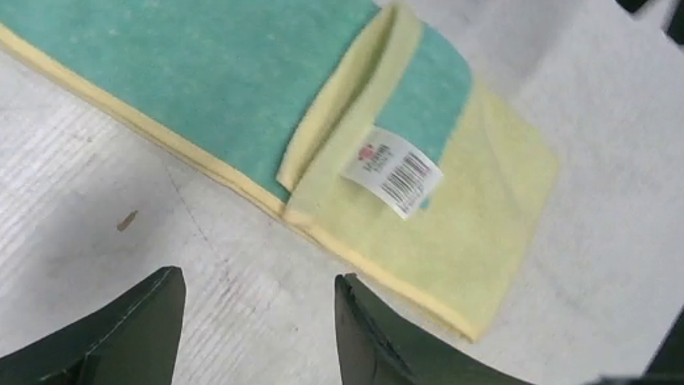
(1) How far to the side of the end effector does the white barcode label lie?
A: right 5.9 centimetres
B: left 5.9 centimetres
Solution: A: right 5.9 centimetres
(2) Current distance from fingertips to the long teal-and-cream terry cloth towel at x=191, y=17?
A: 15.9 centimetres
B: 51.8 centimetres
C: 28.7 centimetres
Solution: A: 15.9 centimetres
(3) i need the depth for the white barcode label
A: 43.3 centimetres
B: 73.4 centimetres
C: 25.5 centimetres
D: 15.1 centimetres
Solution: C: 25.5 centimetres
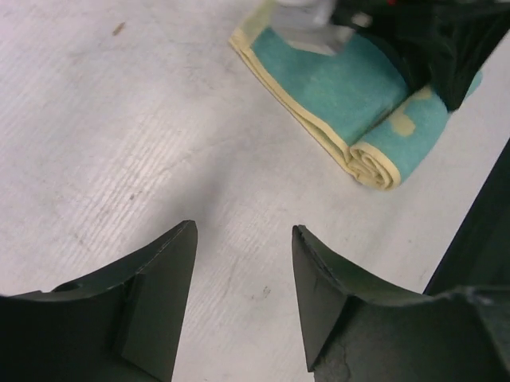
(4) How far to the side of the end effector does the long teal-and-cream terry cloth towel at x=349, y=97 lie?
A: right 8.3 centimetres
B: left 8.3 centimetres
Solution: A: right 8.3 centimetres
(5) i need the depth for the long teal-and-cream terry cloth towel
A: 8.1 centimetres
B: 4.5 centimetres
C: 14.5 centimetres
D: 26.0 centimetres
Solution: D: 26.0 centimetres
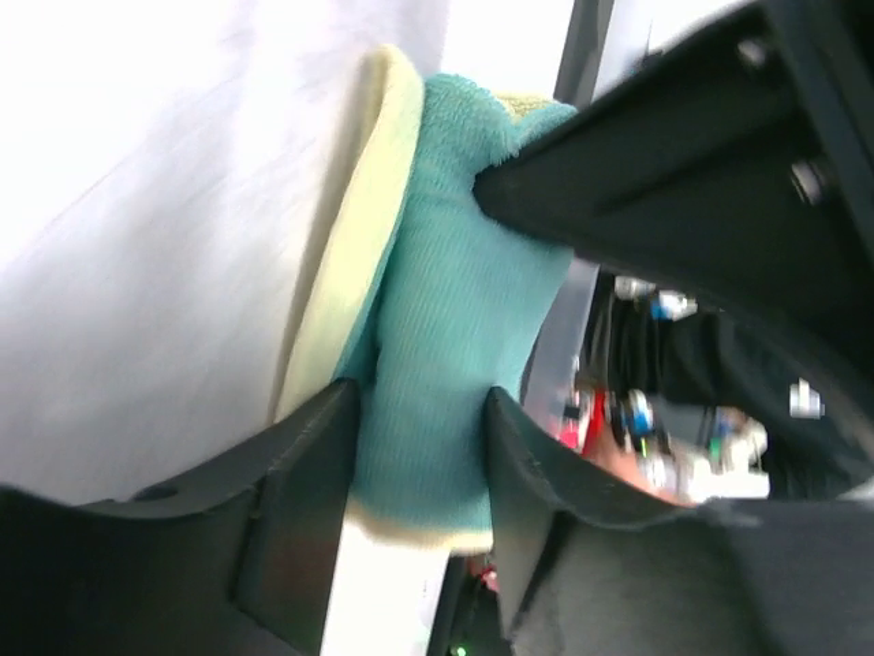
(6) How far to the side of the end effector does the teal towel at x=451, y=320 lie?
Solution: right 0.9 centimetres
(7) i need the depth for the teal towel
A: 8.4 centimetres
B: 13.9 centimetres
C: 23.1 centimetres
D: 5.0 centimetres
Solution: B: 13.9 centimetres
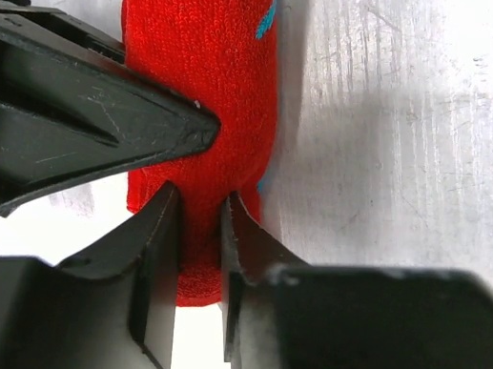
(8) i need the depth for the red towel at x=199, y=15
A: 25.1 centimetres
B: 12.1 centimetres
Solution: B: 12.1 centimetres
